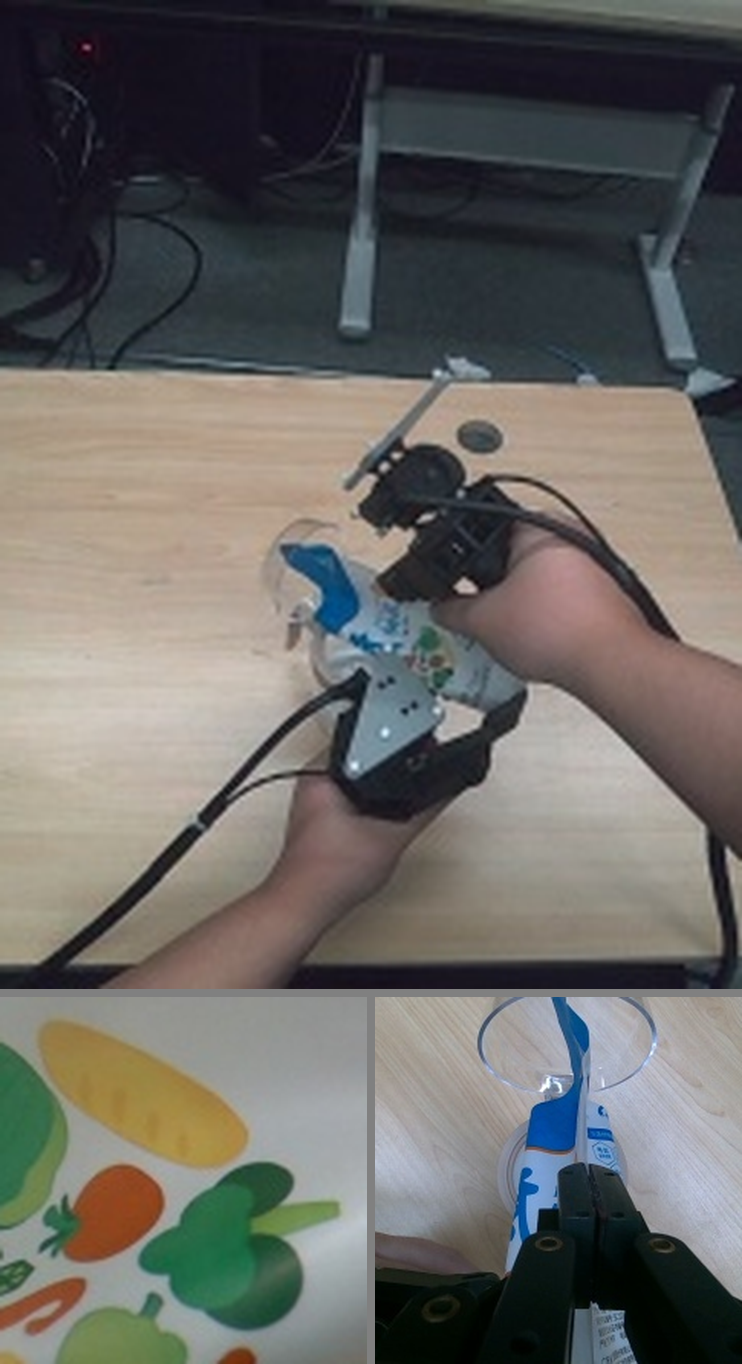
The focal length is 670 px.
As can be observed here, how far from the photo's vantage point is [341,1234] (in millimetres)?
61

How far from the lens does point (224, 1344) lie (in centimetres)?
6.3

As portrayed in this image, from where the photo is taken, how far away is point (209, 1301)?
2.51 inches

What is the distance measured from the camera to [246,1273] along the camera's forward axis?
2.47 inches

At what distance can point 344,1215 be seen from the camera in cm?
6.1

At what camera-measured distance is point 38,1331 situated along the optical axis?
0.067 metres
